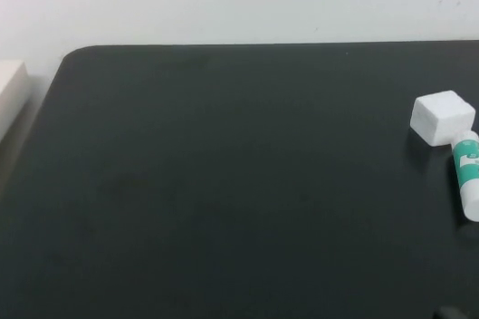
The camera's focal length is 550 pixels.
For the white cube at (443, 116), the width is 4.3 cm.
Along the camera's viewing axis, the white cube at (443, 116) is 43.0 cm out.
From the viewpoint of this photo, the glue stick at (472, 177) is 38.3 cm away.
